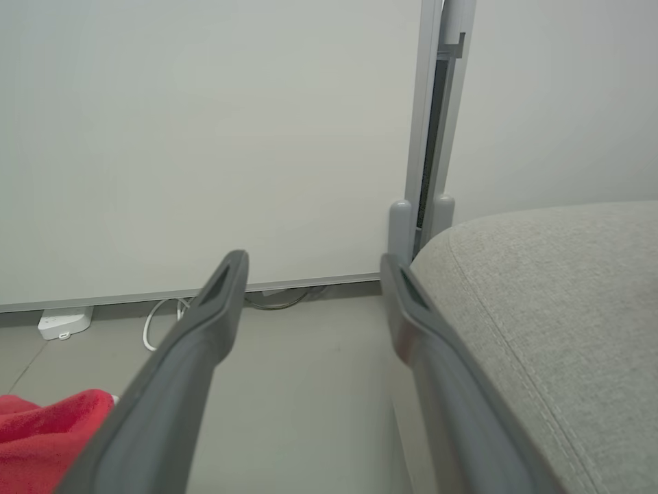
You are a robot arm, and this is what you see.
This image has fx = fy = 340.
Please compute the straight-line distance between the point at (223, 124) and the point at (638, 355). In cm, please. Roughly is fine.
52

Depth of the point at (223, 124) from the viewer? In cm, please. Roughly is fine.
50

How far does the camera sit from the point at (513, 160)? In cm, please. Roughly is fine.
60

Guess how far the point at (446, 390) is from the lens. In cm, please. Roughly is fine.
6

Estimate how far from the lens the point at (340, 427) is. In cm, please. Roughly is fine.
51

Which sits further from the lens, the point at (638, 355) or the point at (495, 108)?
point at (495, 108)

What's the distance from my viewpoint to the point at (371, 228)? In cm, please. Roughly is fine.
63

